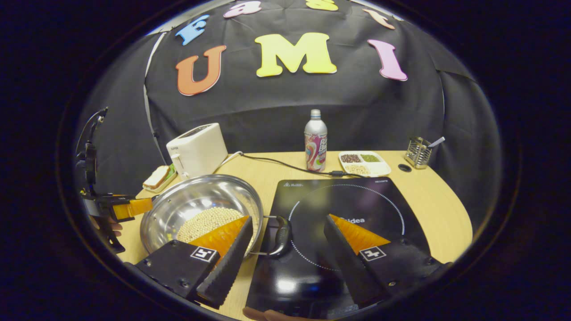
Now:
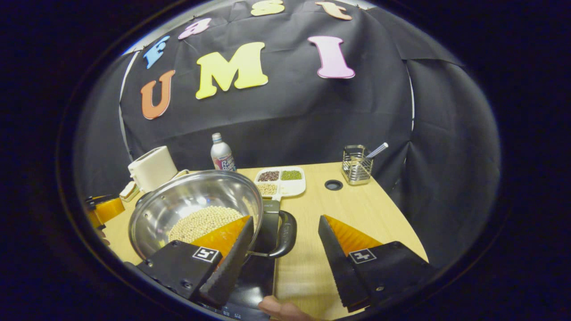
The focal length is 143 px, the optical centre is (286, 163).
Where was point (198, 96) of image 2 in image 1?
[259, 74]
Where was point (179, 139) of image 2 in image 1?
[231, 118]
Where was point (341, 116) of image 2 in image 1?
[395, 111]
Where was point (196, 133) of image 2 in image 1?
[253, 113]
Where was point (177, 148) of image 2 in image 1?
[227, 128]
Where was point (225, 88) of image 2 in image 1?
[292, 70]
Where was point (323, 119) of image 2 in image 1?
[382, 112]
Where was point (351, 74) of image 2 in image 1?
[405, 77]
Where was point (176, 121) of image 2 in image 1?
[227, 98]
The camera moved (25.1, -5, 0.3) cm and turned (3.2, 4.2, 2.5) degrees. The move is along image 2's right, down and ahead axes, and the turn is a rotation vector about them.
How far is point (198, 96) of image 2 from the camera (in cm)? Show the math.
Same point in image 1: (259, 74)
Lens distortion: too large to triangulate
Depth by eye ≈ 53.5 cm
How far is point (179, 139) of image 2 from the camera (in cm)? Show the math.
Same point in image 1: (231, 118)
Lens distortion: too large to triangulate
Depth by eye ≈ 61.5 cm
